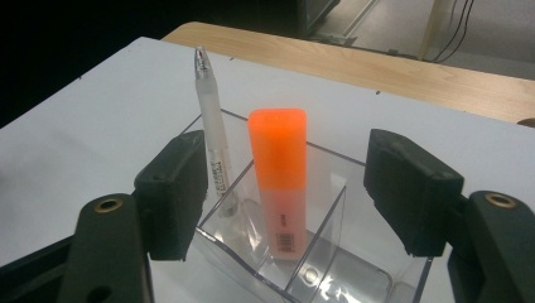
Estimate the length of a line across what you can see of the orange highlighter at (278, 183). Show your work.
Real size: about 2.3 cm
Endpoints: (258, 183), (305, 183)
Size in the image = 305 - 258 = 47 px
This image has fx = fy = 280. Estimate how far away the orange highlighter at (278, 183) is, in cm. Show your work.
Distance = focal length * real size / size in the image = 280 * 2.3 / 47 = 13.7 cm
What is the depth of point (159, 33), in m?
0.935
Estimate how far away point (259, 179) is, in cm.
13.4
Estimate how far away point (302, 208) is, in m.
0.147
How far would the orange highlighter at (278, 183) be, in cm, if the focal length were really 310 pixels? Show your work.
Distance = focal length * real size / size in the image = 310 * 2.3 / 47 = 15.2 cm
